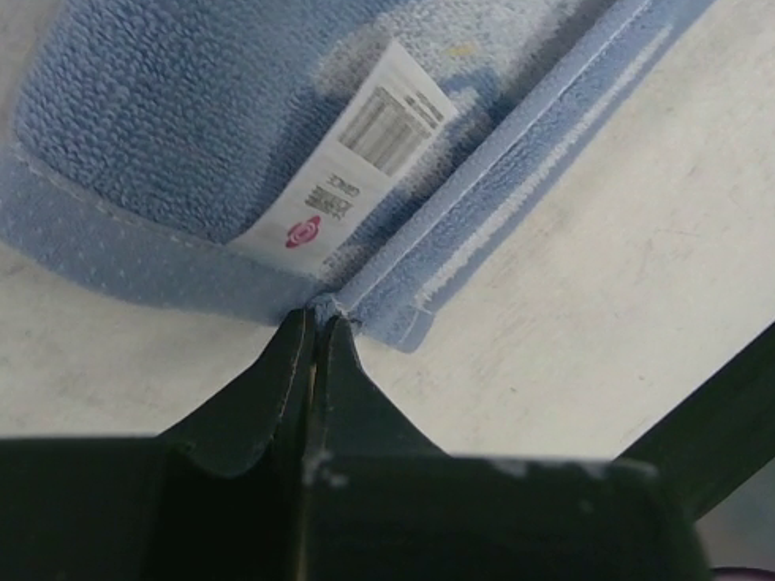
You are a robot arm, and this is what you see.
Work out how far the blue towel is from the camera's viewpoint. [millimeters] Roughly is fine.
Roughly 113 millimetres from the viewpoint.
Estimate the actual length of the white label. [millimeters] Roughly is fine.
around 57 millimetres
